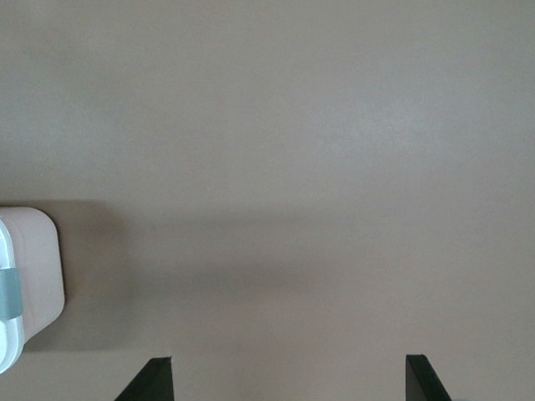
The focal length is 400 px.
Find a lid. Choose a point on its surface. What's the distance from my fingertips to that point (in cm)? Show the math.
Where the fingertips would meet: pixel (289, 363), depth ≈ 16.4 cm
Lid: pixel (4, 332), depth ≈ 50.3 cm
Ahead = object depth - fingertip depth = 50.3 - 16.4 = 33.9 cm
Right of the fingertips ≈ -38.8 cm
Down from the fingertips ≈ 8.6 cm
Straight-line distance = sqrt(ahead^2 + right^2 + down^2) = sqrt(33.9^2 + (-38.8)^2 + 8.6^2) = 52.2 cm
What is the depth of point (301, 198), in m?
0.620
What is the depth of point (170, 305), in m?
0.650
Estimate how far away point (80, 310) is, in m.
0.655
